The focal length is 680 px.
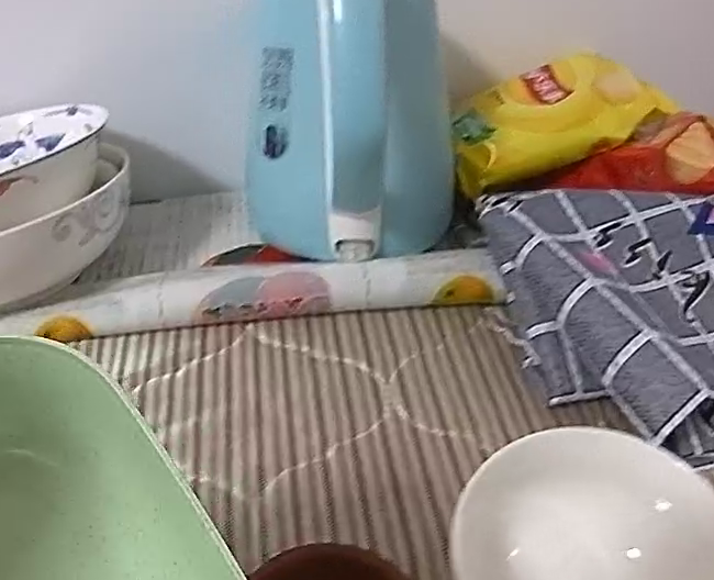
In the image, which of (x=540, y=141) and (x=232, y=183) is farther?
(x=232, y=183)

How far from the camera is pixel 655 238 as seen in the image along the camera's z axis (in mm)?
396

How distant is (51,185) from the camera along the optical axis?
0.386m

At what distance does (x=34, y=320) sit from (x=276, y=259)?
169 mm

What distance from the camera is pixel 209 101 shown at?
53.3cm

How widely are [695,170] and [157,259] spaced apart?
0.384m

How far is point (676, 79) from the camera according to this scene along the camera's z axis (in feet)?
1.919

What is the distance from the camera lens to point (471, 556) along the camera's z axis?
21.9 cm

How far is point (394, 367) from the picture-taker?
38.3 centimetres

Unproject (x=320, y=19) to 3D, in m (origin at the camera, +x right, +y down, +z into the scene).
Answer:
(-0.016, -0.161, 0.376)

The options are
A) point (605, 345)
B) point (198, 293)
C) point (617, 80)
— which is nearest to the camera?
point (605, 345)

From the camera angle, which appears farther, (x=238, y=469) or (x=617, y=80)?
(x=617, y=80)

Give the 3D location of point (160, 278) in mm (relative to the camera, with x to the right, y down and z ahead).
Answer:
(-122, -10, 415)

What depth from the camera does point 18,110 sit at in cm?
49.7

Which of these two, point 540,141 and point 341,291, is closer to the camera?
point 341,291

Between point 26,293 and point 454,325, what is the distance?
26.6 cm

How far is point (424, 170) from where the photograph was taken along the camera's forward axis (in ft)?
1.436

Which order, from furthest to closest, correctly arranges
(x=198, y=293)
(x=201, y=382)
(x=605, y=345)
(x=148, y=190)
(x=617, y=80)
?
(x=148, y=190)
(x=617, y=80)
(x=198, y=293)
(x=201, y=382)
(x=605, y=345)

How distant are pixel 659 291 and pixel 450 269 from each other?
0.423 ft

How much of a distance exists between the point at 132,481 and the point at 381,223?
1.025ft

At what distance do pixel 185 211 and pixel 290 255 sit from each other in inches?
4.68

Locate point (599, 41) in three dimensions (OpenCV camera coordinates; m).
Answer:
(0.219, -0.233, 0.557)

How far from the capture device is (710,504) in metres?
0.236
